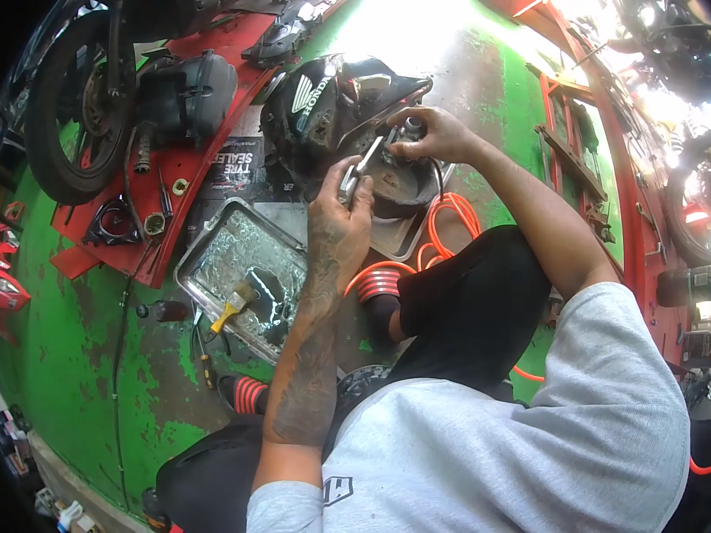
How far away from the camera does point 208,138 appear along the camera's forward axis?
545mm

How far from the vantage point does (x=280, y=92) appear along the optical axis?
472 mm

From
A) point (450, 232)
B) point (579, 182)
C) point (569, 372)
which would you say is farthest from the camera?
point (579, 182)

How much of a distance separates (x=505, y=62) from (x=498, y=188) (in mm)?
1468

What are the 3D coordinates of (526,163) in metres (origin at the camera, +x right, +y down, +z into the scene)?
(0.719, -0.446, 0.936)

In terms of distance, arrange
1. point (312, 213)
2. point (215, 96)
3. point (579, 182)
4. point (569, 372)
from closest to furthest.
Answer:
point (569, 372) → point (312, 213) → point (215, 96) → point (579, 182)

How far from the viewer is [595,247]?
0.22 meters

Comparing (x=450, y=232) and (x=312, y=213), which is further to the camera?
(x=450, y=232)

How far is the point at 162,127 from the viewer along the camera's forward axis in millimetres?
470

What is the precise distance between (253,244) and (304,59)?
77.8cm

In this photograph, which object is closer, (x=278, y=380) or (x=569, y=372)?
(x=569, y=372)

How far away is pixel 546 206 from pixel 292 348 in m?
0.35

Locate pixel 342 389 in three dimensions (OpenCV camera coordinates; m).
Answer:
(-0.033, 0.278, 0.578)

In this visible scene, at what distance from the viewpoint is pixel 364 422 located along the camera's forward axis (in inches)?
11.86

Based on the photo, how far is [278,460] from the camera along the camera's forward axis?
25.6cm

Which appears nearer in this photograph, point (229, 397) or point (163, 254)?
point (163, 254)

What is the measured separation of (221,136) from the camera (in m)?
0.60

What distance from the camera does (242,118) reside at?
2.443 feet

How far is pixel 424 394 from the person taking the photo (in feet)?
0.92

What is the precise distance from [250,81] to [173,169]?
340mm

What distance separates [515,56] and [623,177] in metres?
1.41

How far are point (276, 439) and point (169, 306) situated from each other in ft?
1.57

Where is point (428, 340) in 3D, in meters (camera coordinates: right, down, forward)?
(0.118, 0.122, 0.424)
